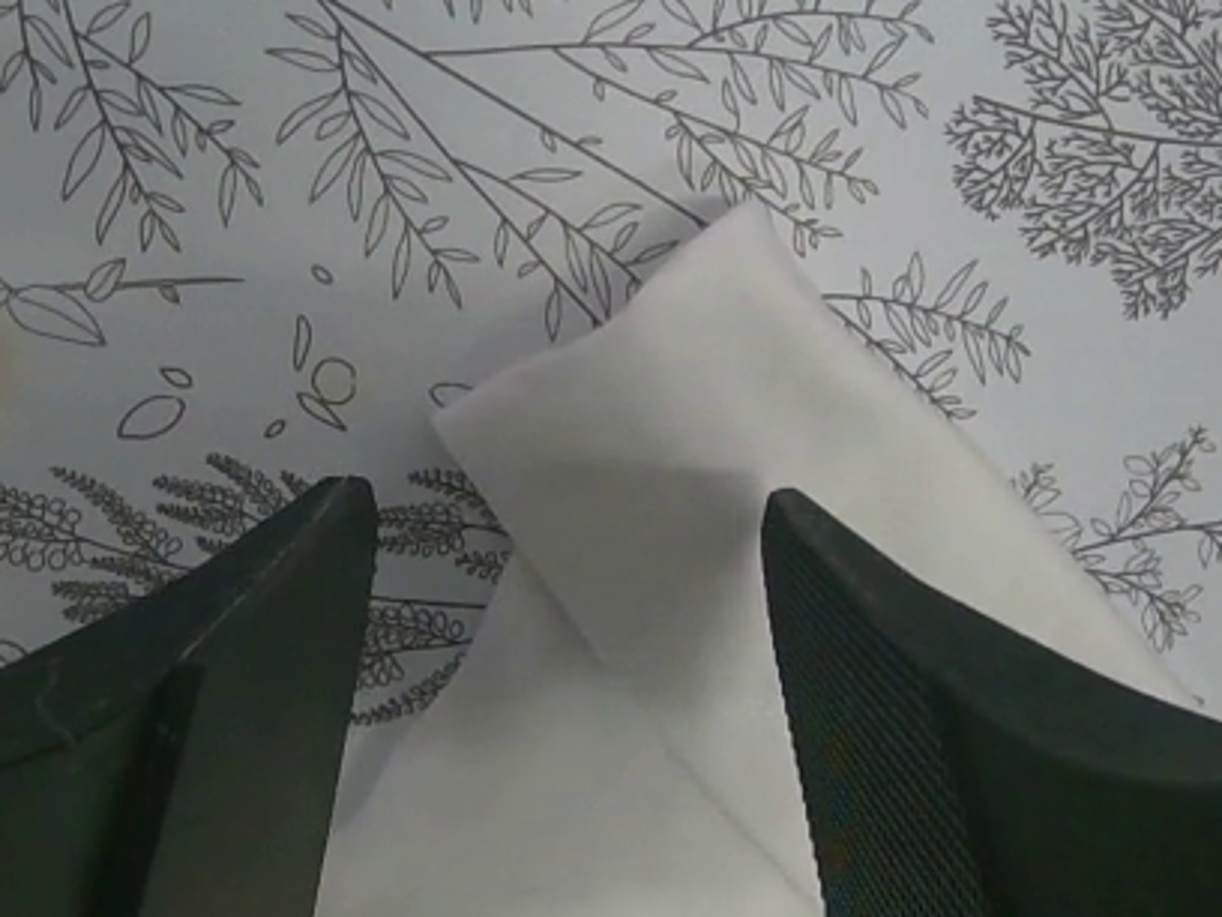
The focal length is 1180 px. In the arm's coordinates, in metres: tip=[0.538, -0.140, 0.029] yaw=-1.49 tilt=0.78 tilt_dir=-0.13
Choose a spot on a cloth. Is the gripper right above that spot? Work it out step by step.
Cloth: pixel (570, 885)
Where the gripper would land: (544, 494)
Error right in the picture ≈ 0.004 m
Error up in the picture ≈ -0.059 m
Picture right, in the arm's axes = (cos(yaw), sin(yaw)) = (cos(-1.49), sin(-1.49)) = (0.081, -0.997)
Picture up, in the arm's axes = (-sin(yaw), cos(yaw)) = (0.997, 0.081)
Move = error right * picture right + error up * picture up = 0.004 * (0.081, -0.997) + (-0.059) * (0.997, 0.081) = (-0.058, -0.009) m
Target = tip + move = (0.538, -0.140) + (-0.058, -0.009) = (0.480, -0.149) m
Length of the move = sqrt((-0.058)^2 + (-0.009)^2) = 0.059 m
Lined up (within 0.02 m)? 0.059 >= 0.02, so no
